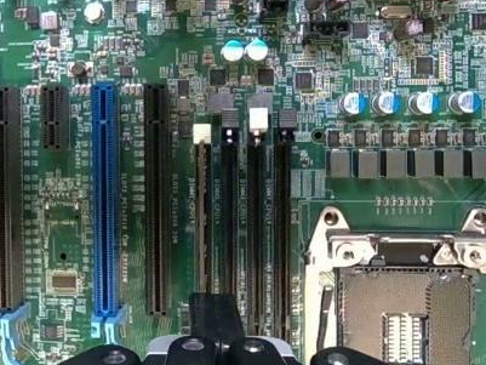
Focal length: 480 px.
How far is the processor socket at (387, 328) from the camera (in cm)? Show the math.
Physical span ≈ 5.0 cm
Edges: (338, 326), (470, 332)
Apparent span = √((470 - 338)² + (332 - 326)²) = 132 px
Depth = focal length · physical span / apparent span = 480 · 5.0 / 132 = 18.2 cm
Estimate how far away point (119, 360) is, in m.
0.092
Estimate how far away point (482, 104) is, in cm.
18.3
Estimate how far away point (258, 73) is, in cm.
18.9
